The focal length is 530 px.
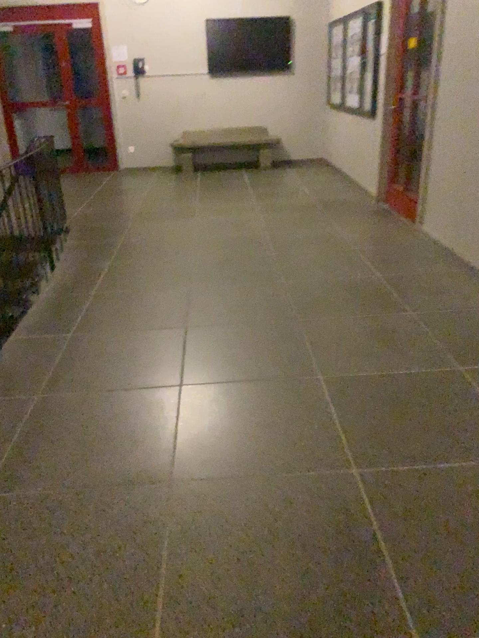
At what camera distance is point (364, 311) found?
3281 mm

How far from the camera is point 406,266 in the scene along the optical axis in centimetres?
400

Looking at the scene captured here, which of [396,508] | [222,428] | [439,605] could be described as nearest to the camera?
[439,605]

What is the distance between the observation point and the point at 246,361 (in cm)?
277

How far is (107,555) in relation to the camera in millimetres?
1676

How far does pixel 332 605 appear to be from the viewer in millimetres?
1489

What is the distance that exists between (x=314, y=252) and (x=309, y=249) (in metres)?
0.08

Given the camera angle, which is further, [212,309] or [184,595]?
[212,309]

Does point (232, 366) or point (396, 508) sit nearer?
point (396, 508)

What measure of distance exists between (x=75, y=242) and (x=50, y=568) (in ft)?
12.0

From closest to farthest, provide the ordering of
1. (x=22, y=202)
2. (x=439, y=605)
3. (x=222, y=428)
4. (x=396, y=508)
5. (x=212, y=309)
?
(x=439, y=605) < (x=396, y=508) < (x=222, y=428) < (x=212, y=309) < (x=22, y=202)

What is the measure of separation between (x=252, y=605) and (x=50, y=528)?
74 centimetres

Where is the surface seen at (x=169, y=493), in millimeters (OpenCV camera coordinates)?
(-248, 655, 1921)

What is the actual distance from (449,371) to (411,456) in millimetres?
708

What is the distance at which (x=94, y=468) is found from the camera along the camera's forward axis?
2059mm

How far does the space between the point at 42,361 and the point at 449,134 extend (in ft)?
10.8

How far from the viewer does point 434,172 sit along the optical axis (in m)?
4.27

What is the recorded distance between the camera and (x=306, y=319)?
127 inches

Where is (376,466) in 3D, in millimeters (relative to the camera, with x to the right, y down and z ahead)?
(521, 581, 2006)

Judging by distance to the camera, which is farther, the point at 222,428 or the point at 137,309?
the point at 137,309

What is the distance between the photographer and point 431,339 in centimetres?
291

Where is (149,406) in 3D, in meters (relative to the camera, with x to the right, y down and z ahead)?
(-0.41, 0.43, 2.43)

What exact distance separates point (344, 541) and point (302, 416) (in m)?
0.68
